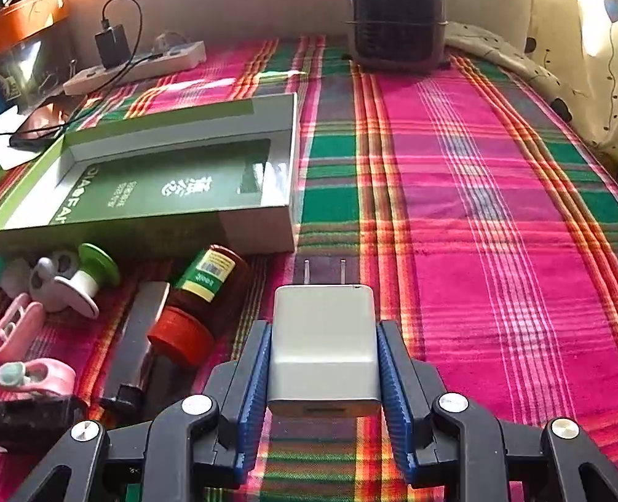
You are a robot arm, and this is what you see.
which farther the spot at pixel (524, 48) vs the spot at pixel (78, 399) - the spot at pixel (524, 48)
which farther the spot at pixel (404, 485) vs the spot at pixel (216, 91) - the spot at pixel (216, 91)
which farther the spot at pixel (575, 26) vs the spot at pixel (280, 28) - the spot at pixel (280, 28)
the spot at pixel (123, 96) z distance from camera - 45.7 centimetres
